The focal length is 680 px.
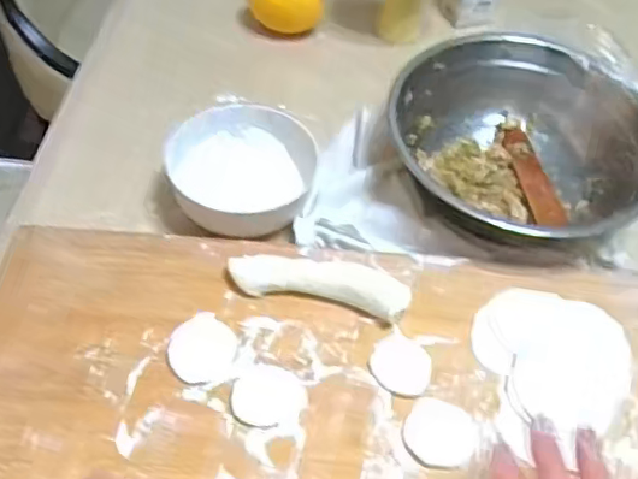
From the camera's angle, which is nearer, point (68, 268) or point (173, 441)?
point (173, 441)

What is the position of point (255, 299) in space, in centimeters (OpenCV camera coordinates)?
(-4.2, 4.0, 45.8)

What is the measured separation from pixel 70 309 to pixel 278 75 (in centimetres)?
32.9

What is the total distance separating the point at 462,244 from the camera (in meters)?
0.50

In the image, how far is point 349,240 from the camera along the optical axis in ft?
1.62

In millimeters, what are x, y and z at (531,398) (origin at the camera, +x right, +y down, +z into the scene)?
(132, 99, 425)

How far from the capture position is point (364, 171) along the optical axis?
549 millimetres

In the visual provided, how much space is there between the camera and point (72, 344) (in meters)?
0.43

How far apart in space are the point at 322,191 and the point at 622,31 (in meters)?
0.40

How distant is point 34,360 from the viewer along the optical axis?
416mm

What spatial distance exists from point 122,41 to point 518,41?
1.180 feet

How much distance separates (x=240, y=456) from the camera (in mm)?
393

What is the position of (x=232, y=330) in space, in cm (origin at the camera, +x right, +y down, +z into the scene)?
(-5.6, 5.9, 44.2)

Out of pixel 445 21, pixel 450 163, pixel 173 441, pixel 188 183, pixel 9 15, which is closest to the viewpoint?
pixel 173 441

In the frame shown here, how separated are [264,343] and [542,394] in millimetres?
178

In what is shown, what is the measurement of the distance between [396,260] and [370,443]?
5.41 inches

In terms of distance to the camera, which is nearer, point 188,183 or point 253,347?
point 253,347

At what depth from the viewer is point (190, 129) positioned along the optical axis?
51.7 centimetres

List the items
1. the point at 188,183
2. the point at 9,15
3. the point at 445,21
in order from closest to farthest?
the point at 188,183 → the point at 445,21 → the point at 9,15

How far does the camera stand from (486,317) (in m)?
0.46

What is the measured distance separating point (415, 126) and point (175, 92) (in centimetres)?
22.3

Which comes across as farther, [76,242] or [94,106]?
[94,106]

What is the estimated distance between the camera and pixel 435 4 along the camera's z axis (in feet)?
2.24
